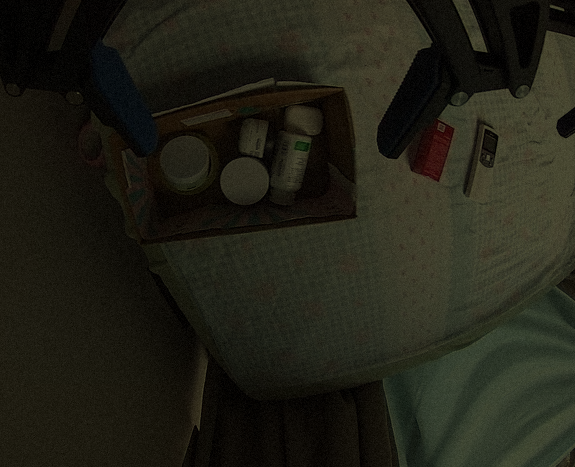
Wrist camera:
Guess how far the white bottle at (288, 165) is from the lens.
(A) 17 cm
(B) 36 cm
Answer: (B)
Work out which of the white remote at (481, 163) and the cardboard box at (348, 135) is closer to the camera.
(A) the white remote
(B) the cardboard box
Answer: (B)
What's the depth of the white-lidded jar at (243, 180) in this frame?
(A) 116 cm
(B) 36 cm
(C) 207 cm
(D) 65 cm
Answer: (B)
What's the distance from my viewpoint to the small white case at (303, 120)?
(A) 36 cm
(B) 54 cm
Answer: (A)
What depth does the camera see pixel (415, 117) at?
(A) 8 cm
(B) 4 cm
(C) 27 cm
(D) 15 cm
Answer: (A)
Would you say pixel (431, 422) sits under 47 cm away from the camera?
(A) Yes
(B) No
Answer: (B)
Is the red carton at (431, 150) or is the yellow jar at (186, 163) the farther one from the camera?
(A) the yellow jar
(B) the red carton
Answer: (B)
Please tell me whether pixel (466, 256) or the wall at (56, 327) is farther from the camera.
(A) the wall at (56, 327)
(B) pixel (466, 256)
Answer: (B)
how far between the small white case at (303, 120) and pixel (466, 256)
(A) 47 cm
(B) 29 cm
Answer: (A)
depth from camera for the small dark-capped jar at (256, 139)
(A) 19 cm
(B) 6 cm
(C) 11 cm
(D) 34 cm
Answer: (D)
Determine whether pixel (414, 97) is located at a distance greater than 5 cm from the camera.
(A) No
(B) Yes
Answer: (B)
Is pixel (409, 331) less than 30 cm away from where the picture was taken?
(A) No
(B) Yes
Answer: (A)
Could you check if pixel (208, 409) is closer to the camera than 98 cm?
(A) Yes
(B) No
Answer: (A)
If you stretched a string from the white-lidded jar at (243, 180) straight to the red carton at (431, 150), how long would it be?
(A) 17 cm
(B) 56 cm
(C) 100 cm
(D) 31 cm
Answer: (D)
